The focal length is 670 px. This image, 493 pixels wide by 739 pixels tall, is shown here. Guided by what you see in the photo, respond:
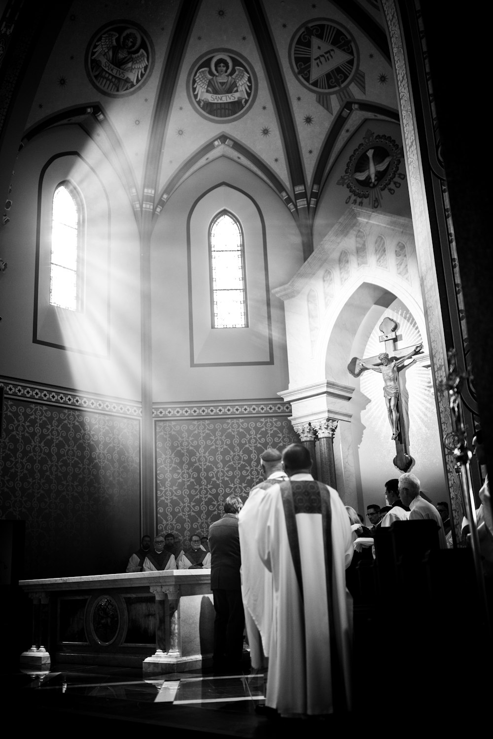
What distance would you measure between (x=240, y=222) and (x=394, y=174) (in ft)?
10.2

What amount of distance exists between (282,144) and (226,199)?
1510 millimetres

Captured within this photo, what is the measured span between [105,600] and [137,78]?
9041 mm

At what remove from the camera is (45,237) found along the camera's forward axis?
36.7ft

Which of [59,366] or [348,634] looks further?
[59,366]

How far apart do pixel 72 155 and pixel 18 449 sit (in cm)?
540

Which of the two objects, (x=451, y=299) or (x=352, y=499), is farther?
(x=352, y=499)

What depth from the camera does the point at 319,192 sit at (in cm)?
1291

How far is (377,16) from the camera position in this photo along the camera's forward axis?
35.5 feet

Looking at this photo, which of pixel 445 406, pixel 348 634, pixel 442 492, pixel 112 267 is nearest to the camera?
pixel 348 634

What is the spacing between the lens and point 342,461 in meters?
11.2

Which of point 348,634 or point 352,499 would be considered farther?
point 352,499

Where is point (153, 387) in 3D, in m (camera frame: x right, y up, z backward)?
(-1.68, -0.33, -12.05)

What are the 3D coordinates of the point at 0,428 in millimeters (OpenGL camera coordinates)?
(-3558, -851, -9609)

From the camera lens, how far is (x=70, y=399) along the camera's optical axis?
10.8 metres

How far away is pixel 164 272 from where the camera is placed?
12672 millimetres

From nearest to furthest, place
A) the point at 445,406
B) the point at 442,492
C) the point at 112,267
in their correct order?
the point at 445,406, the point at 442,492, the point at 112,267

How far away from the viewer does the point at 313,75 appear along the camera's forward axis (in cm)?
1202

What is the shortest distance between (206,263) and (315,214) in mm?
2321

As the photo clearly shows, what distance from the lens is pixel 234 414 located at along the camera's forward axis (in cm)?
1197

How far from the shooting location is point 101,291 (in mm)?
11969

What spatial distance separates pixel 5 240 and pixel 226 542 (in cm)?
652

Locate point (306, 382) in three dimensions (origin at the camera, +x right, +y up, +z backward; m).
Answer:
(1.03, -0.22, -11.44)
